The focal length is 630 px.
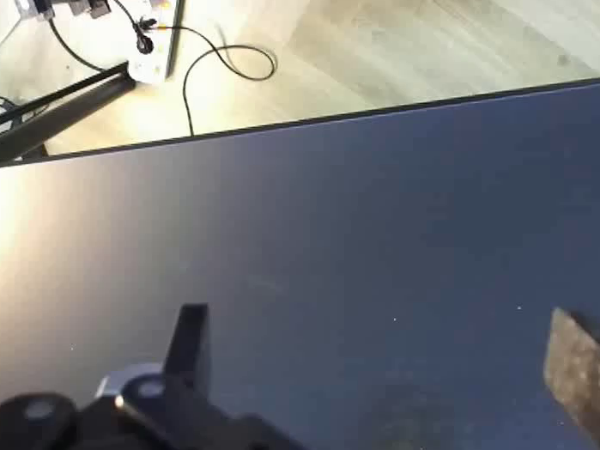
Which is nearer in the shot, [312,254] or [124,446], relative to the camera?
[124,446]

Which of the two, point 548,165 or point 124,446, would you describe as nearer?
point 124,446

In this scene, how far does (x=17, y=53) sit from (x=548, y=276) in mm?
1190

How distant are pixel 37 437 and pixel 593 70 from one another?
4.258ft

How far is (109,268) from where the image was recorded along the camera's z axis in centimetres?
67.1

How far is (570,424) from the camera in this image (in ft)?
2.240

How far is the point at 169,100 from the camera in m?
1.334

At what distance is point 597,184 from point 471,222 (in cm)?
11.1

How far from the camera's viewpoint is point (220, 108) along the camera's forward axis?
4.354ft

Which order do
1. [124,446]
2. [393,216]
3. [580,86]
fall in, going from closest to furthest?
[124,446]
[580,86]
[393,216]

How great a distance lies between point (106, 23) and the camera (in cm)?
129.1

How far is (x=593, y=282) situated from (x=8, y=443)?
612 millimetres

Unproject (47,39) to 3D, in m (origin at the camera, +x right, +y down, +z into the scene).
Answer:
(-0.534, -0.392, 1.324)

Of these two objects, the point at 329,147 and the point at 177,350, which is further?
the point at 329,147

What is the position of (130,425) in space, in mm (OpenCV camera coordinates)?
(-30, 35, 107)

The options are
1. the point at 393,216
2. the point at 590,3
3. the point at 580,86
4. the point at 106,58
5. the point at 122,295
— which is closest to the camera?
the point at 580,86

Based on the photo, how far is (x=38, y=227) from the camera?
661 millimetres

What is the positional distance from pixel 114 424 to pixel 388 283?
1.788 feet

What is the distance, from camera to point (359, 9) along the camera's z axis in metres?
1.215

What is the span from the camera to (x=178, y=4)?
4.080 ft

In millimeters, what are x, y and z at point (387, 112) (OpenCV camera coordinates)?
(77, -101, 575)

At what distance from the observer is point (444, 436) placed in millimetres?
709

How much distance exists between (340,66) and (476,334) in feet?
2.461
